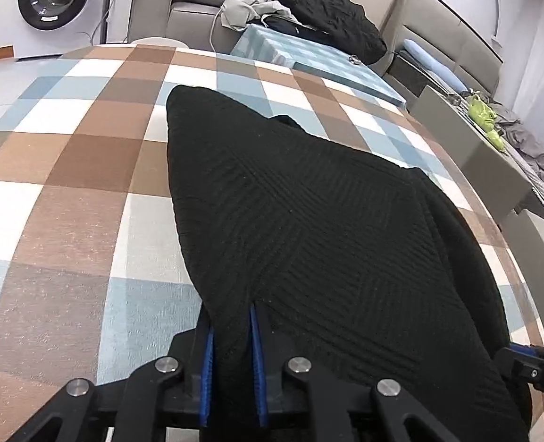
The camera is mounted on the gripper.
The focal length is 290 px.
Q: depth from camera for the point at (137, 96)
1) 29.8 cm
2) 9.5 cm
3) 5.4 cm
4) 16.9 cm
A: 1) 29.8 cm
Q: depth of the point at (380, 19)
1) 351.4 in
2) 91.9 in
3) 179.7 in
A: 2) 91.9 in
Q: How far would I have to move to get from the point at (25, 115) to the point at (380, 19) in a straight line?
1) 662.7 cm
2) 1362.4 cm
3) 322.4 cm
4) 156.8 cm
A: 3) 322.4 cm
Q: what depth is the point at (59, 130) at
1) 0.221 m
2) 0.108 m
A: 1) 0.221 m
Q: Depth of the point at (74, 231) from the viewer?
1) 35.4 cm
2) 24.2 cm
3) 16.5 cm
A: 3) 16.5 cm
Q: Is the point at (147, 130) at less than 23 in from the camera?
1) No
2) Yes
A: 2) Yes
